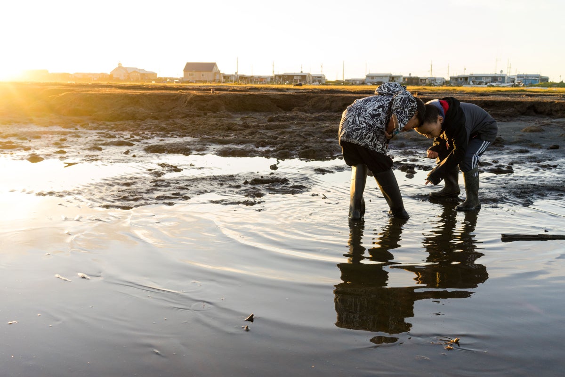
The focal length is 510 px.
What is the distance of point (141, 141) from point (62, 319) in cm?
1070

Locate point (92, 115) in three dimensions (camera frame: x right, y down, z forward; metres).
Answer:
(-7.52, -2.90, 20.22)

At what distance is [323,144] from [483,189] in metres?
5.57

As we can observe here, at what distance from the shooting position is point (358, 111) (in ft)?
18.1

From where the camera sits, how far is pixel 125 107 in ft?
69.8

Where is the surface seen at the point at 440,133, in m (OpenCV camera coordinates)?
(1.92, -0.67, 6.17)

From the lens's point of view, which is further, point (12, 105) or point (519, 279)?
point (12, 105)

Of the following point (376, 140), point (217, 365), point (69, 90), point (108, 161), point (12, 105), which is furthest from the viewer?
point (69, 90)

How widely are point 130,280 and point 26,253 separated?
124cm

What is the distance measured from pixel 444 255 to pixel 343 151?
5.68 ft

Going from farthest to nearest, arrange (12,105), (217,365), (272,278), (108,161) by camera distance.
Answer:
(12,105) → (108,161) → (272,278) → (217,365)

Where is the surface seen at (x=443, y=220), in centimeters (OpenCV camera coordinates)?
(192, 38, 606)

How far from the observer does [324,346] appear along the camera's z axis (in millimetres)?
2936

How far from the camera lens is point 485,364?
9.03 feet

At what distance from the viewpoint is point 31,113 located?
2078 cm

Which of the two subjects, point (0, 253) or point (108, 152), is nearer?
point (0, 253)

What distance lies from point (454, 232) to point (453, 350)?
2840mm

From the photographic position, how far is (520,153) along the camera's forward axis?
11.9 meters

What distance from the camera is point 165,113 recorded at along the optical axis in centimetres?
2073

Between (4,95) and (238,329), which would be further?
(4,95)

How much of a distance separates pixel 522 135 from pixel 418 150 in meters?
3.52

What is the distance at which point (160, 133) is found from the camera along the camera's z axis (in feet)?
49.9

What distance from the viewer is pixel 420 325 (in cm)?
323
